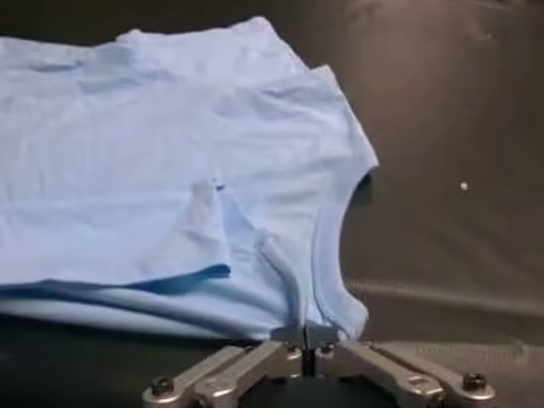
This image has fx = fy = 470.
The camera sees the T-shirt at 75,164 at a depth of 34.5 cm.
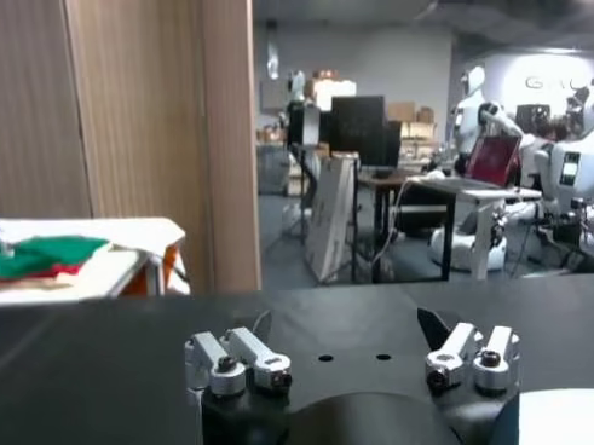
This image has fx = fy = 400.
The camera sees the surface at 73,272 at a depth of 76.2 cm.
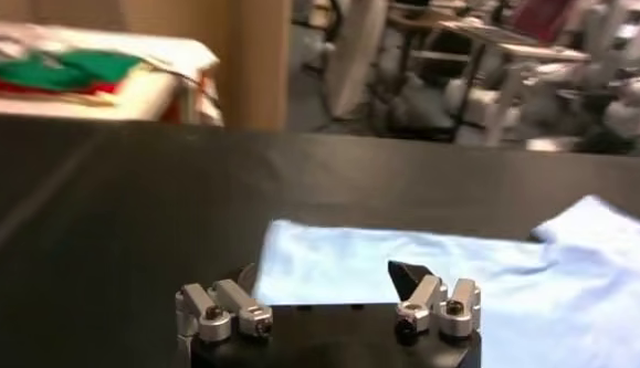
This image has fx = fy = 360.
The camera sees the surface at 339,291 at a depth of 32.9 cm.
